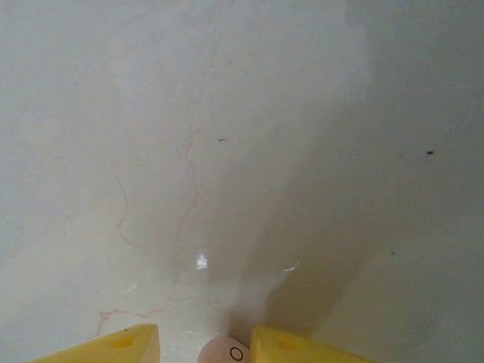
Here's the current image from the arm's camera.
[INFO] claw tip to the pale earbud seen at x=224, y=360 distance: 0.8 centimetres
